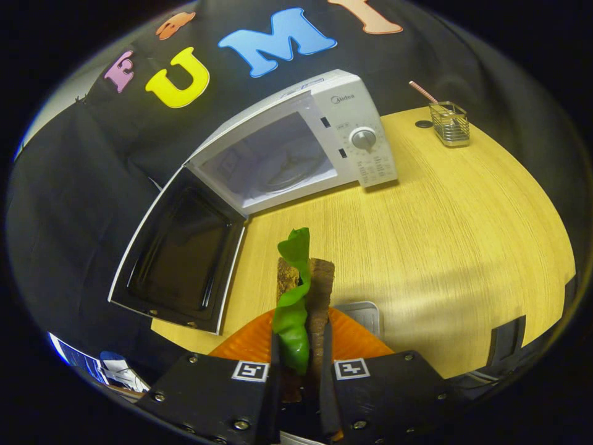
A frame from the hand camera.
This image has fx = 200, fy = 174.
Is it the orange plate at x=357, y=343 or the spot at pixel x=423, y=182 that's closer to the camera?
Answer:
The orange plate at x=357, y=343.
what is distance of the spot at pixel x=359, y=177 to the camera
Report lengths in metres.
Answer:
0.358 m.
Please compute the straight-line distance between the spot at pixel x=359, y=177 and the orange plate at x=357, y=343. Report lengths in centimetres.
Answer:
33.3 cm.
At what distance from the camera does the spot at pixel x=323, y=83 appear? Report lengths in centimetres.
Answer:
24.4 cm.
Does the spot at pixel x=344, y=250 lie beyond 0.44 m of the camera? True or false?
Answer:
False.
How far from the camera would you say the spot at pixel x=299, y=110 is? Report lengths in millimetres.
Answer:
287 mm.
